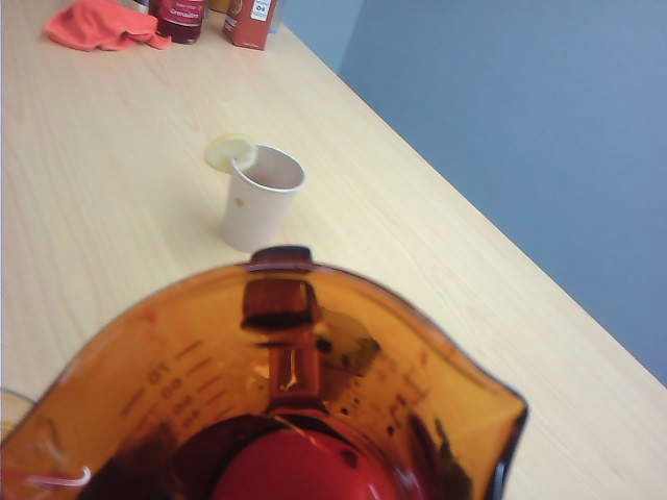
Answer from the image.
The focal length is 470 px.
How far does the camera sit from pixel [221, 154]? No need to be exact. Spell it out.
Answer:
Forty-four centimetres.
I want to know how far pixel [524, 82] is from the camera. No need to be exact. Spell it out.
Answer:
One hundred sixty-nine centimetres.
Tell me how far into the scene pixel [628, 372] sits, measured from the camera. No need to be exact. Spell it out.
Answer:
Fifty-eight centimetres.
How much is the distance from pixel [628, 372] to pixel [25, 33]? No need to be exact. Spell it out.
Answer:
Ninety-one centimetres.
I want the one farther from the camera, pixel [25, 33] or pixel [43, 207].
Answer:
Pixel [25, 33].
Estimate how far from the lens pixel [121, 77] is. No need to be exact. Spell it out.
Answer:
Sixty-six centimetres.
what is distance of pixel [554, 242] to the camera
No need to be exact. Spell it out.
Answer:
One hundred sixty-six centimetres.
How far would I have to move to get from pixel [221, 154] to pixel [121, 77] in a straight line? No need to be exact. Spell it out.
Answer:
Thirty-three centimetres.
